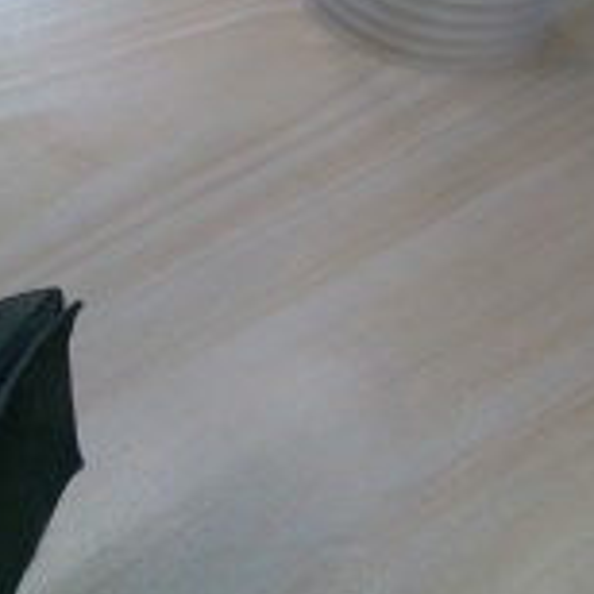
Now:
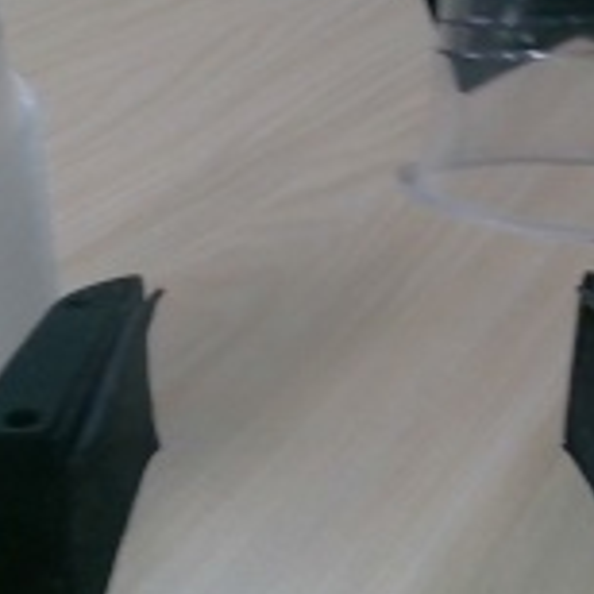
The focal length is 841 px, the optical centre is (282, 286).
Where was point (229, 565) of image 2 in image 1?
out of view
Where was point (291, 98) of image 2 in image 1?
out of view
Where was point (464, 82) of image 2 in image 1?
moved
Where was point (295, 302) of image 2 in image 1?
out of view
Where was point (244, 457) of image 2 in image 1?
out of view
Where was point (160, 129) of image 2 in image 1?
out of view
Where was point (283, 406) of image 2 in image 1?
out of view
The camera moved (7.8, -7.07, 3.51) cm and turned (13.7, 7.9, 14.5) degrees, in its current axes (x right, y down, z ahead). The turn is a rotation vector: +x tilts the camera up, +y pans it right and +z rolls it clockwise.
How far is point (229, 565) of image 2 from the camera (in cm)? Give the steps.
In image 1: out of view, so can't triangulate
Depth by eye ≈ 19.6 cm
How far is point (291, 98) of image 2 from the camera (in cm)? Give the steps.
In image 1: out of view, so can't triangulate
Depth by eye ≈ 38.5 cm
